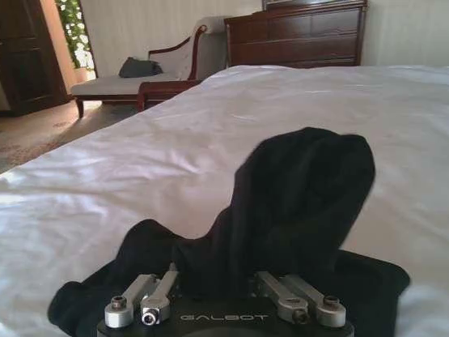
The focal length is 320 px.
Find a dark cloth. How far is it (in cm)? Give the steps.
Pixel: (133, 68)
Opposite edges: (121, 67), (160, 67)
Span in the image = 160 − 121 = 39 px
Real span ≈ 44.6 cm
Distance from the camera = focal length × real span ÷ span in the image = 320 × 44.6 ÷ 39 = 365.9 cm
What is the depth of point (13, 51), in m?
4.05
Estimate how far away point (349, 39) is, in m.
2.49
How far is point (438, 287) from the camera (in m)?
0.29
